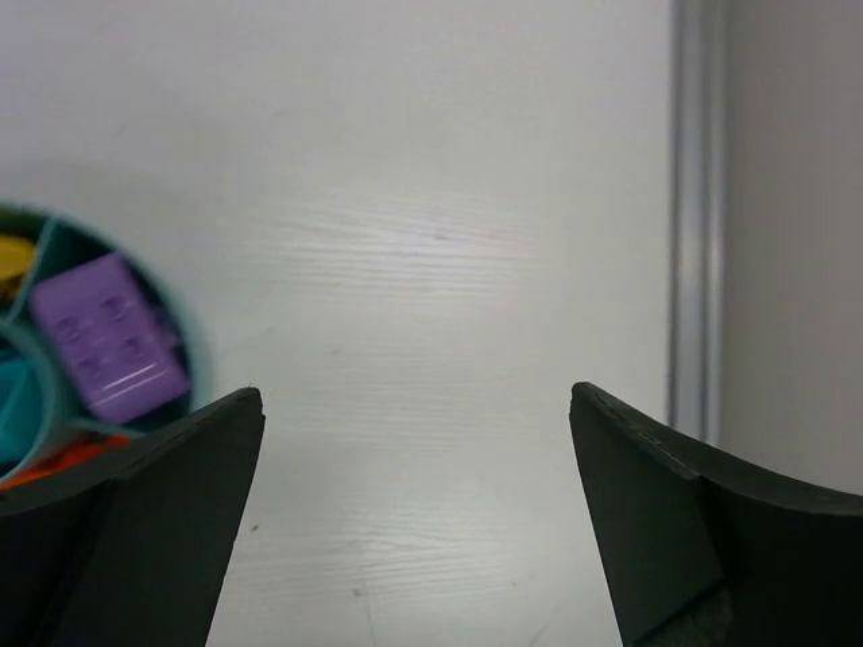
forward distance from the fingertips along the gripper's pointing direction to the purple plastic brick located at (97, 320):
4.6 cm
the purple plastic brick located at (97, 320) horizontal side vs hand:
left
